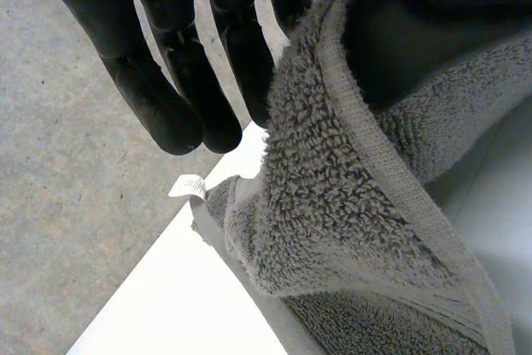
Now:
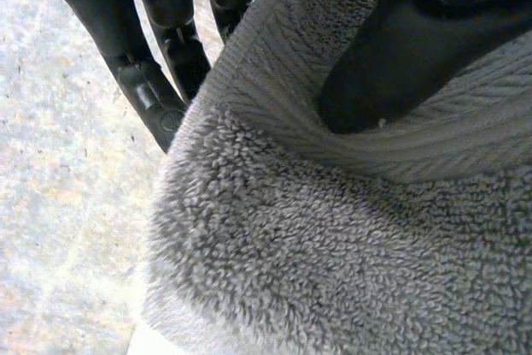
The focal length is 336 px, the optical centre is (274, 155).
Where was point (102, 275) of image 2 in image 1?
[50, 303]
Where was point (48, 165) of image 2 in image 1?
[46, 200]
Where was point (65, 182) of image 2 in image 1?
[54, 217]
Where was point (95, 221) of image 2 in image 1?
[64, 255]
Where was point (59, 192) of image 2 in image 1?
[46, 224]
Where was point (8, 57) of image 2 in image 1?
[53, 111]
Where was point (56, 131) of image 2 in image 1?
[64, 175]
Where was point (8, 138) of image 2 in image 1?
[26, 170]
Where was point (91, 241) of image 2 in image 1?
[54, 272]
